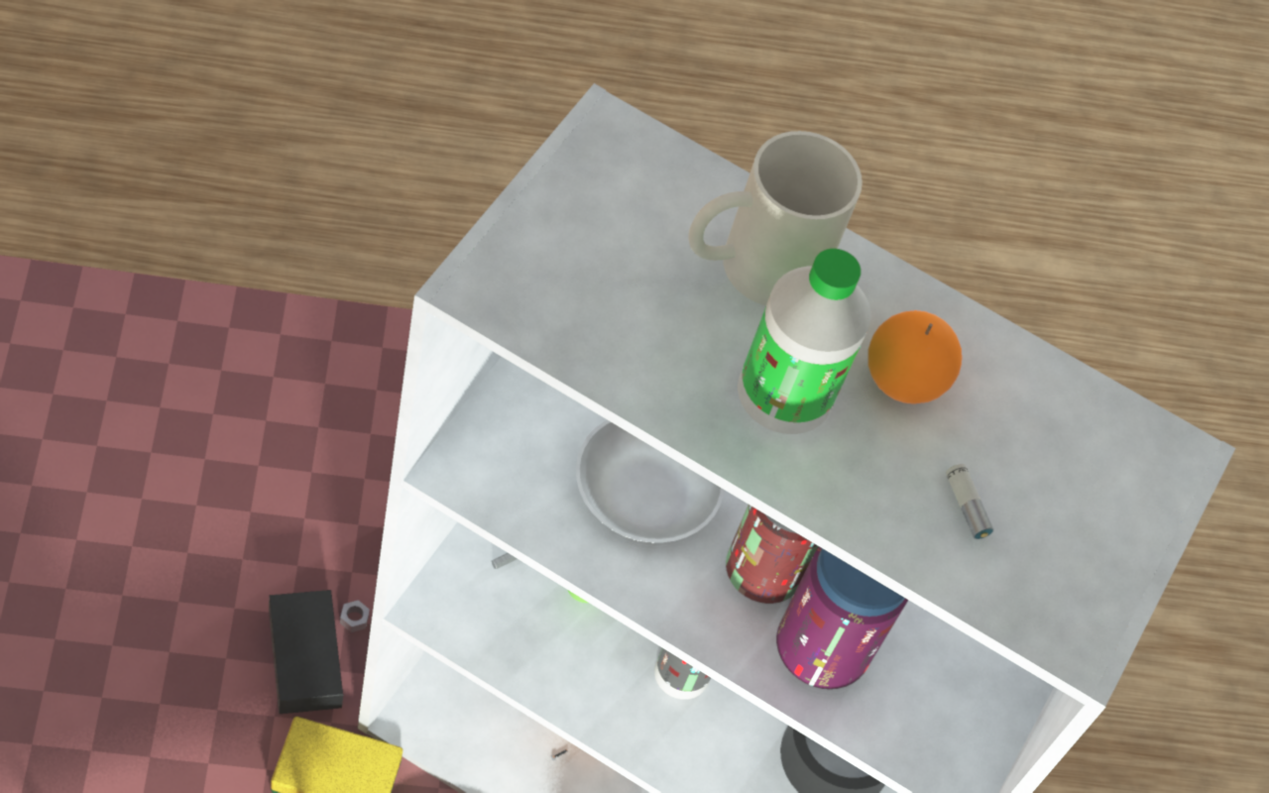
Query: Does the bottle seen at (805, 344) appear closer to the camera than the spot at pixel (838, 729) in this picture?
Result: Yes
Query: in the picture how much farther away the sponge seen at (334, 761) is than the mug seen at (775, 229)
Result: The camera's distance to the sponge seen at (334, 761) is greater than its distance to the mug seen at (775, 229) by 0.59m.
Query: If you measured from the camera, would the spot at pixel (1020, 396) or the spot at pixel (183, 119) be closer?
Result: From the camera's viewpoint, the closer of the spot at pixel (1020, 396) and the spot at pixel (183, 119) is the spot at pixel (1020, 396).
Query: Does the bowl seen at (642, 488) sit beyond the 4m mark from the camera?
Result: No
Query: Is the spot at pixel (713, 697) or is the spot at pixel (503, 208) the farther one from the camera?
Result: Comparing the spot at pixel (713, 697) with the spot at pixel (503, 208), the object at greater depth is the spot at pixel (713, 697).
Query: Of the spot at pixel (1245, 557) and the spot at pixel (373, 762), which is a longer way from the camera?
Result: Looking at the spot at pixel (1245, 557) and the spot at pixel (373, 762), the one further back is the spot at pixel (1245, 557).
Query: Determine the distance from the bottle seen at (805, 344) to the bowl seen at (642, 488).
Result: The bottle seen at (805, 344) and the bowl seen at (642, 488) sit about 0.35m from each other.
Query: Report the point-to-point distance between the mug seen at (775, 229) and the sponge seen at (334, 761).
Result: As the crow flies, the mug seen at (775, 229) to the sponge seen at (334, 761) is 0.83m.
